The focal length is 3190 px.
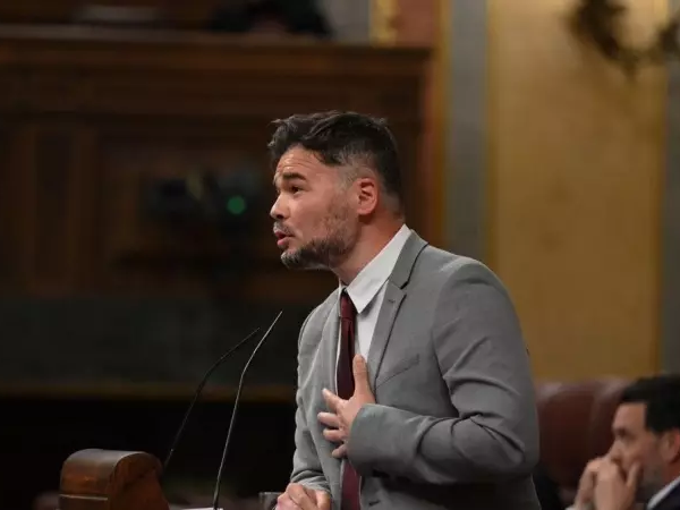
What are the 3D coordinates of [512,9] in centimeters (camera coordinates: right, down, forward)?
(75, -106, 1381)

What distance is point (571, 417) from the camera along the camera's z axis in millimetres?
8736

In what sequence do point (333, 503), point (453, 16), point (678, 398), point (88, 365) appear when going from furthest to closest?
point (453, 16), point (88, 365), point (678, 398), point (333, 503)

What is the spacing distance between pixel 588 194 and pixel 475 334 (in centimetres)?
982

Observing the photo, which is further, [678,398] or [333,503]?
[678,398]

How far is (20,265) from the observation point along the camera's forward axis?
37.2 ft

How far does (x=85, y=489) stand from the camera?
4.50m

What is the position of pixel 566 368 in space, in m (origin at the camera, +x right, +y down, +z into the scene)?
(0.98, 0.50, 13.88)

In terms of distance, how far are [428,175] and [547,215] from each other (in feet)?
1.80

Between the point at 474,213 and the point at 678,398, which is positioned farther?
the point at 474,213

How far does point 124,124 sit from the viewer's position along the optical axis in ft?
38.0

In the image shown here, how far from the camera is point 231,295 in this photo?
37.5ft

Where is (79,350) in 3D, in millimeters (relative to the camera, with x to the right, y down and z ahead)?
(-919, 338, 11255)

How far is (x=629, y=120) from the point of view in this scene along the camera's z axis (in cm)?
1393

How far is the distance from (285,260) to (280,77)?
7.18 metres

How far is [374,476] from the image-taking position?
4293 mm

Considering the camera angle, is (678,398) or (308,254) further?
(678,398)

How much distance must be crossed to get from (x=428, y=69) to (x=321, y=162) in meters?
8.72

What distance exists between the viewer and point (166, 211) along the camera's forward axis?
448 inches

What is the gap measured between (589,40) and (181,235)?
3.06 m

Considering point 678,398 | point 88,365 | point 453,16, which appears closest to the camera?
point 678,398

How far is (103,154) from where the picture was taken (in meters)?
11.5

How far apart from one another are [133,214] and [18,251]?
0.43 metres
